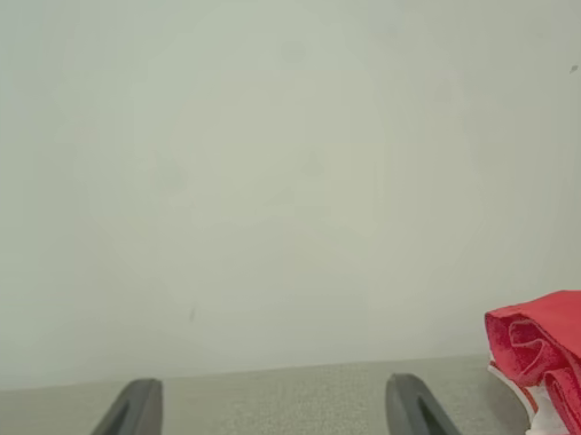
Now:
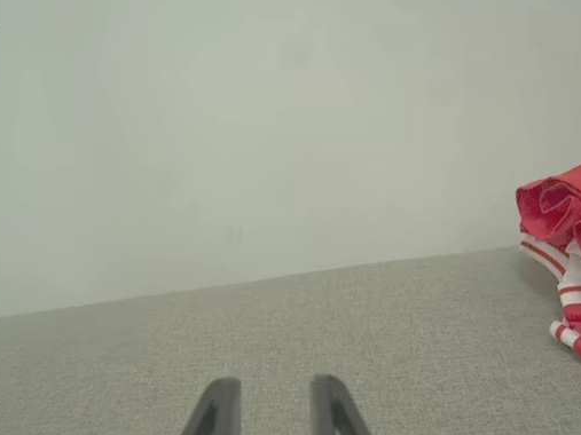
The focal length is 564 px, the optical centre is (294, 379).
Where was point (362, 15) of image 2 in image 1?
[336, 109]
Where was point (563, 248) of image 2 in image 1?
[533, 387]
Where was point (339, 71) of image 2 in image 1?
[311, 163]
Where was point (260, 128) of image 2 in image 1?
[227, 215]
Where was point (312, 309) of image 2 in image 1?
[261, 430]
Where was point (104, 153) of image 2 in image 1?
[63, 230]
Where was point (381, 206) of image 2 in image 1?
[350, 299]
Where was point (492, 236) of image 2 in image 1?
[464, 334]
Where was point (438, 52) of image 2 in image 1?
[413, 150]
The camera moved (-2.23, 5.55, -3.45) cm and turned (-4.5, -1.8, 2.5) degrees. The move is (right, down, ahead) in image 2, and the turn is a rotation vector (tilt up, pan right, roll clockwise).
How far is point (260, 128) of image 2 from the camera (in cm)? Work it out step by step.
Match in image 1: (227, 215)
Lens distortion: small
Corrected for the turn = (227, 215) rotated by (4.5, 1.8, -2.5) degrees = (235, 169)
Shift in y = 169 - 128 = 41 px
Pixels from centre = 169 - 379 = -210 px
Depth = (focal length · move down - pixels from centre · move ahead) / shift = (564 · 5.55 - (-210) · (-3.45)) / 41 = (3130.2 - 724.5) / 41 = 2405.7 / 41 = 58.7 cm
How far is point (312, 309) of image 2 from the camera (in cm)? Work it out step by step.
Match in image 1: (261, 430)
Lens distortion: small
Corrected for the turn = (261, 430) rotated by (4.5, 1.8, -2.5) degrees = (280, 387)
Shift in y = 387 - 309 = 78 px
Pixels from centre = 387 - 379 = 8 px
Depth = (focal length · move down - pixels from centre · move ahead) / shift = (564 · 5.55 - 8 · (-3.45)) / 78 = (3130.2 - (-27.6)) / 78 = 3157.8 / 78 = 40.5 cm
